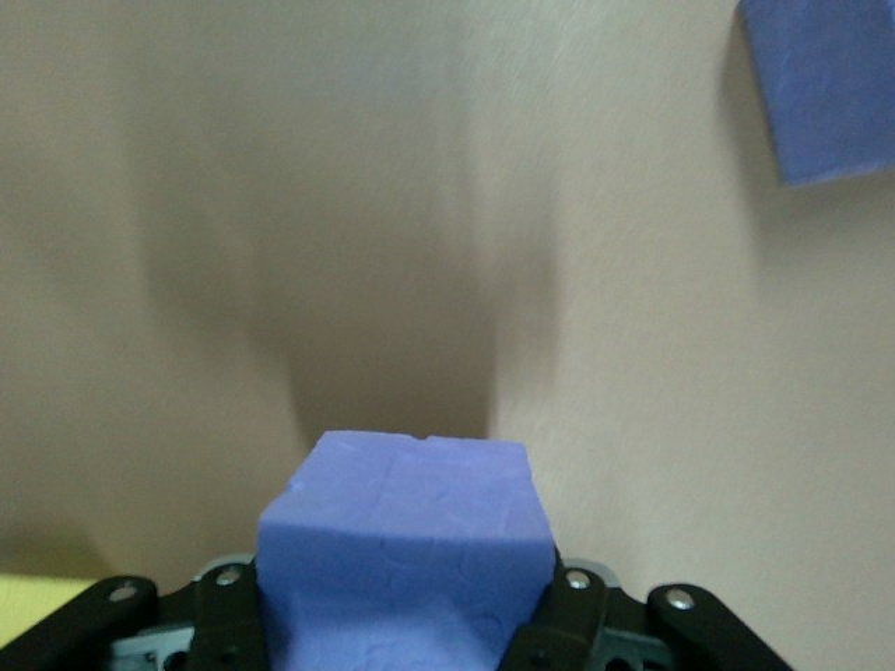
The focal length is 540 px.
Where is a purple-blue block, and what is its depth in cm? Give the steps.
Position in the image: (406, 548)
Edge pixels: (258, 550), (553, 550)
Apparent size = 553 - 258 = 295 px
True size ~ 6.0 cm
Distance = focal length * true size / apparent size = 540 * 6.0 / 295 = 11.0 cm
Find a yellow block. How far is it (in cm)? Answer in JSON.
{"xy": [30, 597], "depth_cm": 20.8}
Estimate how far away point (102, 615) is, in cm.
9.8
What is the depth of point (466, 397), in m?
0.199
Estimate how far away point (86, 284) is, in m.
0.196
